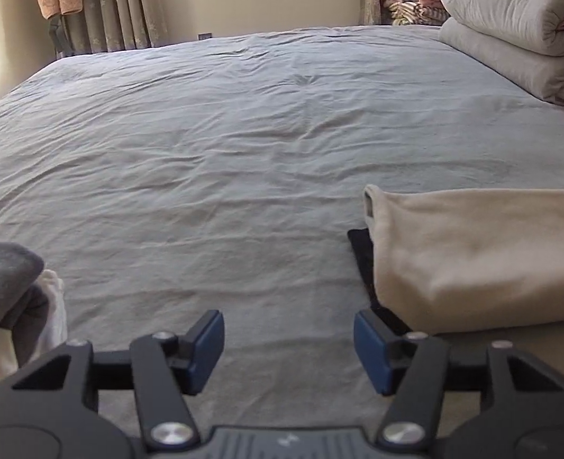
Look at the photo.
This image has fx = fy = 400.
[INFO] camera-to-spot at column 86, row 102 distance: 82.9 centimeters.
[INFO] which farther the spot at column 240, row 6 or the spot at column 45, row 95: The spot at column 240, row 6.
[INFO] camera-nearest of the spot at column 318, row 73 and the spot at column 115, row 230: The spot at column 115, row 230.
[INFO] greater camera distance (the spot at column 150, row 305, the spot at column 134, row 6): The spot at column 134, row 6.
